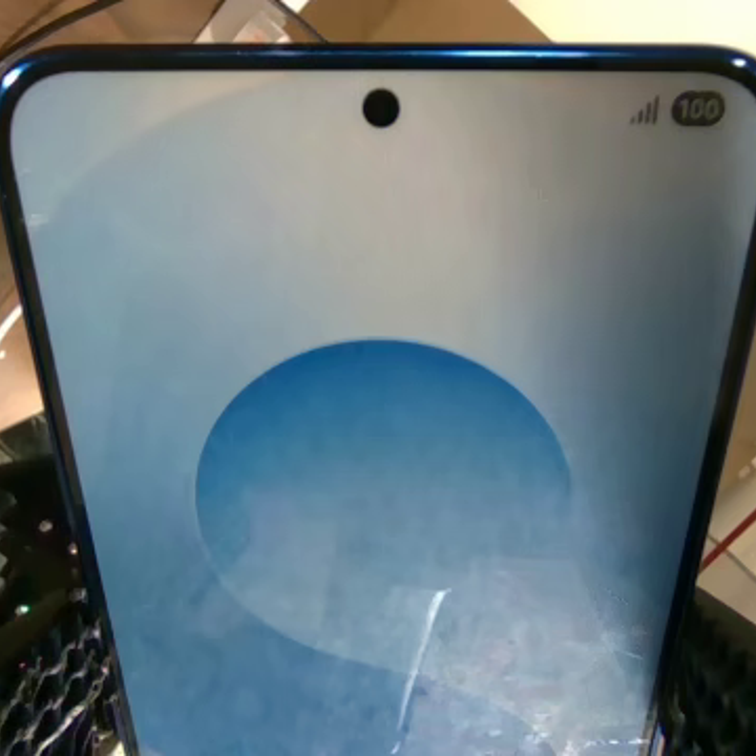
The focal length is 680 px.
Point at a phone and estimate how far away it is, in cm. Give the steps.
Pixel: (391, 259)
Edge pixels: (45, 401), (736, 401)
Apparent size = 736 − 45 = 691 px
Real size ≈ 7.7 cm
Depth = focal length × real size / apparent size = 680 × 7.7 / 691 = 7.6 cm
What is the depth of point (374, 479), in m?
0.079
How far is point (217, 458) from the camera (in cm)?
7.9
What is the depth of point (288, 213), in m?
0.068
